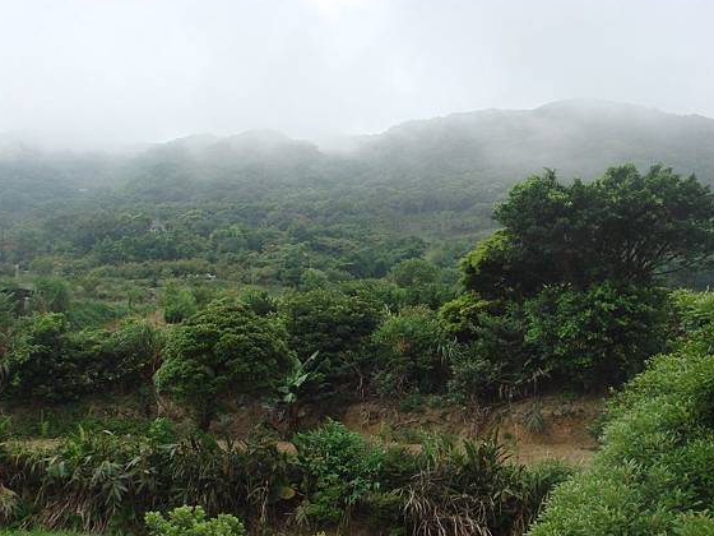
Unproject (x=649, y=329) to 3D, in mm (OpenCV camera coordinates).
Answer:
(5779, 1224, 10138)

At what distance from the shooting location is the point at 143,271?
40.1 meters

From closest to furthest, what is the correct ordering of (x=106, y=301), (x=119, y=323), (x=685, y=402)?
(x=685, y=402) → (x=119, y=323) → (x=106, y=301)

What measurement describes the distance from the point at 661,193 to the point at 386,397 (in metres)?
7.58

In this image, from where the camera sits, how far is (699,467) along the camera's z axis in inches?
130

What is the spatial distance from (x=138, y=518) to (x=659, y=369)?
7.00 meters

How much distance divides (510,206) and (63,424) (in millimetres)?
11433

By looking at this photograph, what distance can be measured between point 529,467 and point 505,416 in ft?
10.5

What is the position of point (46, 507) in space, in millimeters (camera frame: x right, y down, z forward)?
(-4582, 3528, 7504)

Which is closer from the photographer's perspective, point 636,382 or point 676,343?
point 636,382

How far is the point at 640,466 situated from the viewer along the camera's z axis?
3.51 meters

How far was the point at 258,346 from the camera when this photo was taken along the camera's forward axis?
920cm

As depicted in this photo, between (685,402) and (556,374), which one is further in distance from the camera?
(556,374)

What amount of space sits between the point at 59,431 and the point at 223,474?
613 cm

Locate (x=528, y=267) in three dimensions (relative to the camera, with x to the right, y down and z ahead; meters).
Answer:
(4.08, -0.01, 12.23)

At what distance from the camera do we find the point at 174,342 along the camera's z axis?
31.3ft

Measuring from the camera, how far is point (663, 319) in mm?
10541

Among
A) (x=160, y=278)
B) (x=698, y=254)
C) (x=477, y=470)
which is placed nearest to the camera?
(x=477, y=470)

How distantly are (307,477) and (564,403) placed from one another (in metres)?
5.99

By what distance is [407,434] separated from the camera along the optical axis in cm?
1075

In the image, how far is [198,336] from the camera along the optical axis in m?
9.26

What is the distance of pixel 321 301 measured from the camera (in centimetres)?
1235
